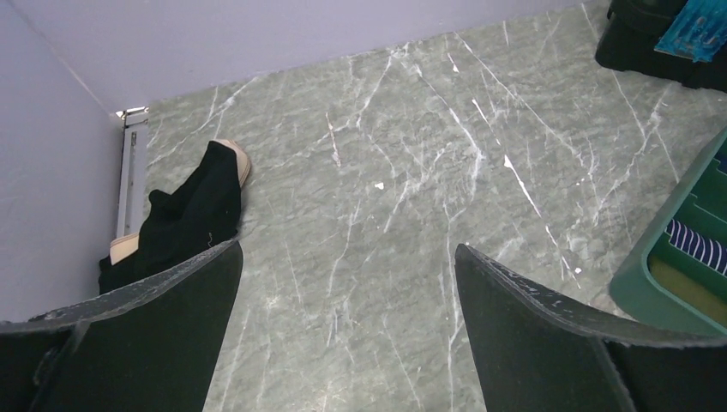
Question: From the camera, how far is the surface at column 521, row 259, in millimeters?
Answer: 437mm

Question: If I'm looking through this camera, how far away is the surface at column 573, row 117, in millimeters?
Answer: 535mm

Question: which is deeper the surface at column 714, row 146 or the surface at column 280, row 97
Answer: the surface at column 280, row 97

Question: How far back from the lens is the surface at column 82, row 57, in millimeters?
Answer: 525mm

Question: What's the distance to the surface at column 369, row 190 from the camera position, in millimeters?
Answer: 498mm

Question: What's the distance from my viewpoint to the surface at column 118, row 285, in millimeters?
Answer: 449mm

Question: Compute the norm of the vector from the surface at column 573, row 117 to the surface at column 369, row 190. Report lengths in millimeters.
Answer: 319mm

